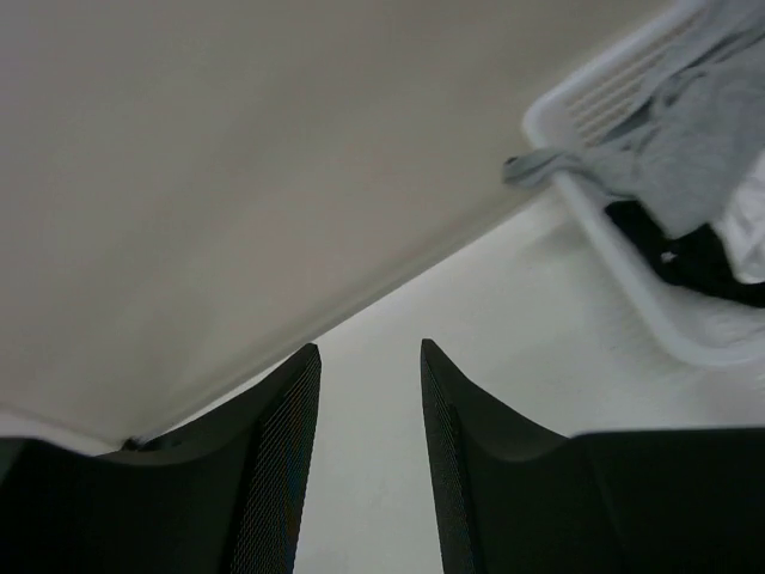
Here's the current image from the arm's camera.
Query: To tow the grey fabric near x=681, y=160 toward the nearer side edge of the picture, do you pull it left?
Result: no
Query: Say the grey fabric near x=681, y=160 is blown rightward. Does it drift toward the edge or the middle of the image?
Result: the edge
Query: Hooking the cloth near x=691, y=262 and towing it rightward across the picture would take it which way, toward the centre or away from the centre?
Result: away from the centre
